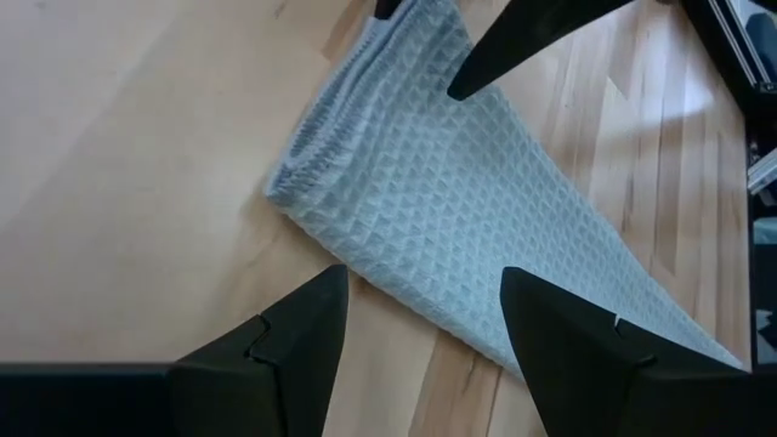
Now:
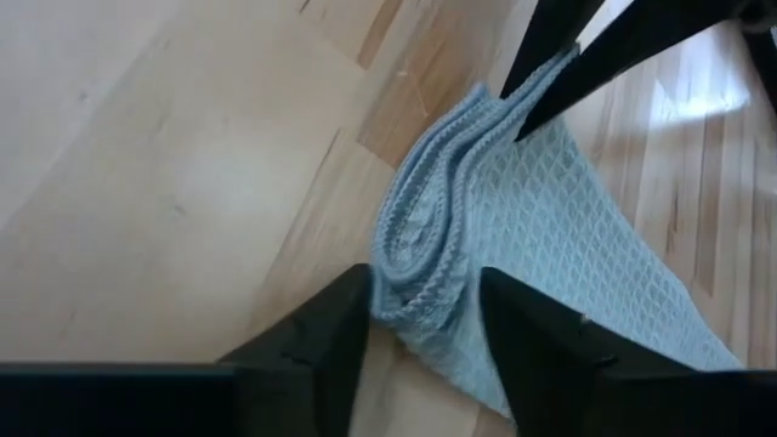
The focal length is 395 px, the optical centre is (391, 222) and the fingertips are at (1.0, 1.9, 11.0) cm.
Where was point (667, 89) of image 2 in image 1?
[620, 88]
